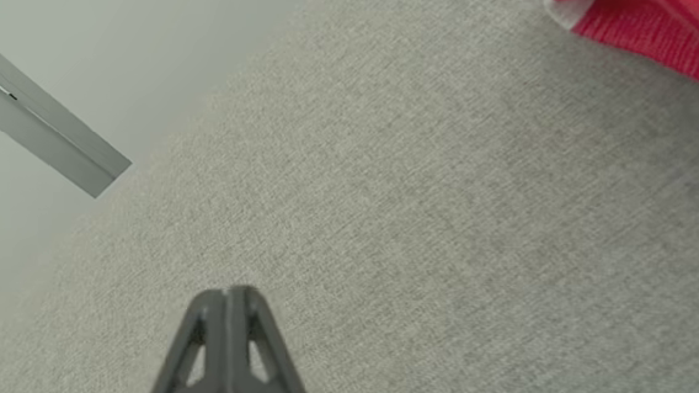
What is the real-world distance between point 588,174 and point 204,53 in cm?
57.5

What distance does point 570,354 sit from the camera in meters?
0.16

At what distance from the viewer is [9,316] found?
14.65 inches

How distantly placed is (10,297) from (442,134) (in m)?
0.33

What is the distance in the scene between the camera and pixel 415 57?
0.885 feet

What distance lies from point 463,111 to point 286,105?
0.347ft

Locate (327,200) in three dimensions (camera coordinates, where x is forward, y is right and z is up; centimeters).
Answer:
(24.5, -0.9, -0.2)

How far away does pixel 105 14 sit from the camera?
638mm

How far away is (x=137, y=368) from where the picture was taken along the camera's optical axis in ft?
0.81

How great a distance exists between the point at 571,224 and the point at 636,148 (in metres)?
0.03

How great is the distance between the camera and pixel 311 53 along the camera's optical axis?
1.089 feet

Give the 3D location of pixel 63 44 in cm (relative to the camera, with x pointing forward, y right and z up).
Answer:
(63.9, -31.1, 17.0)

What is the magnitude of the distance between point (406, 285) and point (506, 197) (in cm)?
4.0

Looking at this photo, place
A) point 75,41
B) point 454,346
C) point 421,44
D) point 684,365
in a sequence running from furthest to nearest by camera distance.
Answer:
point 75,41 → point 421,44 → point 454,346 → point 684,365

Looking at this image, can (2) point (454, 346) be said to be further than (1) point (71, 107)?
No

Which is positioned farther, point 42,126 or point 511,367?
point 42,126

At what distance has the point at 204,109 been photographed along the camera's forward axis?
391 millimetres

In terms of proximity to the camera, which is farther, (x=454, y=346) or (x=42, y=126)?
(x=42, y=126)

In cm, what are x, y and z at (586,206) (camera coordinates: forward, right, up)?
(18.6, 6.3, -0.4)

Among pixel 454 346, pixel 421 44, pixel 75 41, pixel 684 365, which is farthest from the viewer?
pixel 75 41

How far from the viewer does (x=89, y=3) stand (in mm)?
627

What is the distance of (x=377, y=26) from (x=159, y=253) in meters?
0.15

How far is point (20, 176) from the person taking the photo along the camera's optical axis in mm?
697
